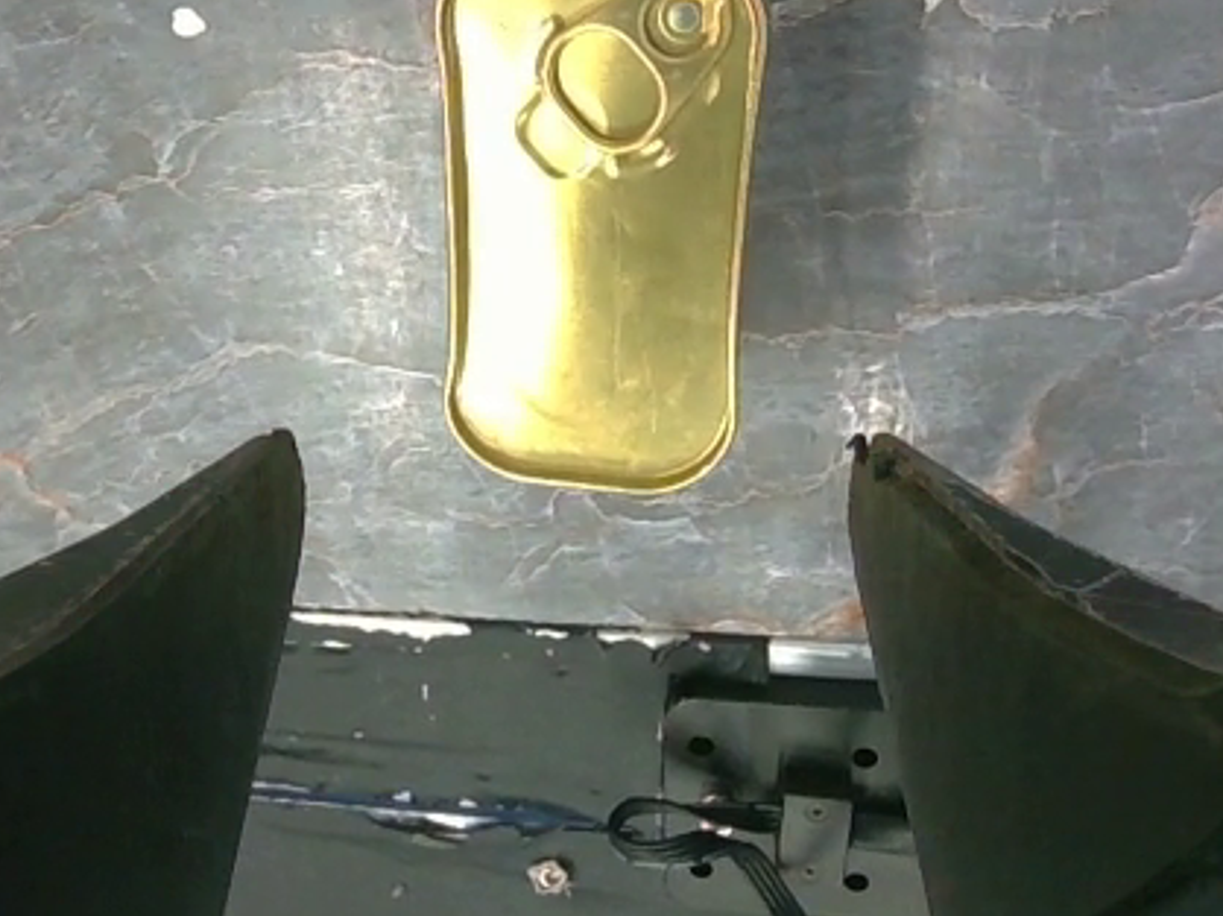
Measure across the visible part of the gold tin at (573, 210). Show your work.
Physical size ≈ 5.2 cm
Opposite edges: (449, 210), (744, 210)
Size in the image = 744 − 449 = 295 px
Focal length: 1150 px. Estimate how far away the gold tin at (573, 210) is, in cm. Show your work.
Depth = focal length × physical size / size in the image = 1150 × 5.2 / 295 = 20.3 cm
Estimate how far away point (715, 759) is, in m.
0.28
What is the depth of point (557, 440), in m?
0.22
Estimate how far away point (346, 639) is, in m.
0.30
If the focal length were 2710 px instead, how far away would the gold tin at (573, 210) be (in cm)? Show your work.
Depth = focal length × physical size / size in the image = 2710 × 5.2 / 295 = 47.8 cm
